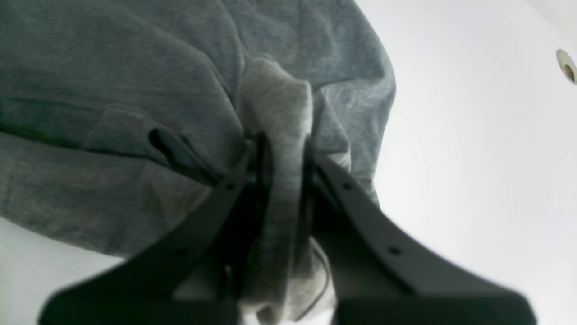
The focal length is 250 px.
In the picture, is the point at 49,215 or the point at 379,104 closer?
the point at 49,215

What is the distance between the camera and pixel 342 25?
26.2 cm

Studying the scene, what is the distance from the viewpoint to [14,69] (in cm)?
18.0

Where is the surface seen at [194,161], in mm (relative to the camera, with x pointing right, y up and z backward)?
(-78, 1, -203)

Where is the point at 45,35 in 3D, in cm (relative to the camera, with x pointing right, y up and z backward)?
(-18.9, 9.9, -18.8)

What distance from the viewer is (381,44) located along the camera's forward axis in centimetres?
26.7

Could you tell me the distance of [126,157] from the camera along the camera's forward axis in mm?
187

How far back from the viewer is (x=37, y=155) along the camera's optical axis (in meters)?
0.169

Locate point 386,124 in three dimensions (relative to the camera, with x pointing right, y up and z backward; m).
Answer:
(0.107, 0.042, -0.272)

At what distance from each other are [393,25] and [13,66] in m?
0.391

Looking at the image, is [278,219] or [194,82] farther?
[194,82]

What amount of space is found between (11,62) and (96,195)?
12.0 cm

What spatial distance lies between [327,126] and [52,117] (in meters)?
0.220

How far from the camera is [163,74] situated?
0.210m

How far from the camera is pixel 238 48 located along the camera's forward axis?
23.2cm

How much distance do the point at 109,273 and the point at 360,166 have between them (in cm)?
23.1

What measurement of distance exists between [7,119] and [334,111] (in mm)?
262

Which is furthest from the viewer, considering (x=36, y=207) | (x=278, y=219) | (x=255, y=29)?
(x=255, y=29)

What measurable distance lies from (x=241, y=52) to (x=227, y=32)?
0.021 m

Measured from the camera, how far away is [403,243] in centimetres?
6.1

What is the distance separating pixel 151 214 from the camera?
182 millimetres

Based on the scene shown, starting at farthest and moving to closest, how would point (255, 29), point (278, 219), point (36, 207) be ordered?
1. point (255, 29)
2. point (36, 207)
3. point (278, 219)

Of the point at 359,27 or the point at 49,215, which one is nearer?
the point at 49,215
